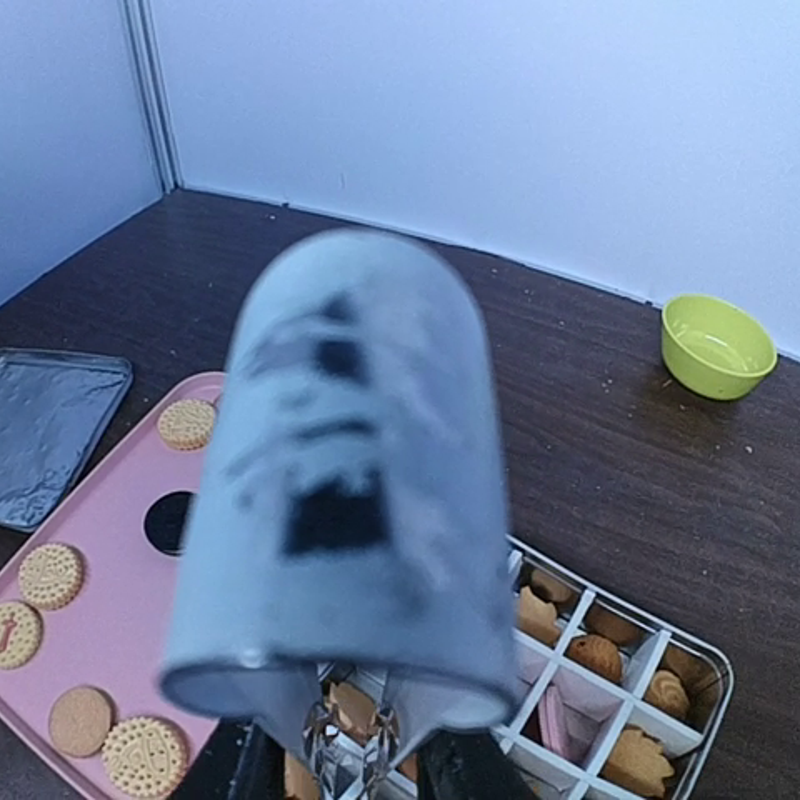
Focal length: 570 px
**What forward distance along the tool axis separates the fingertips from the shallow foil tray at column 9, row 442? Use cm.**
Looks like 31cm.

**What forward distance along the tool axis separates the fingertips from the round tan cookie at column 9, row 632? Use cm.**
Looks like 15cm.

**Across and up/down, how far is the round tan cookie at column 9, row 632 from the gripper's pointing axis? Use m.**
Go 0.22m to the left and 0.17m down.

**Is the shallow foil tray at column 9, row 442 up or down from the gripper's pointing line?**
It's down in the gripper's frame.

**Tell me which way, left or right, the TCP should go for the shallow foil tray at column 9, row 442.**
Looks like left.

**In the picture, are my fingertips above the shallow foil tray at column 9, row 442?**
No.

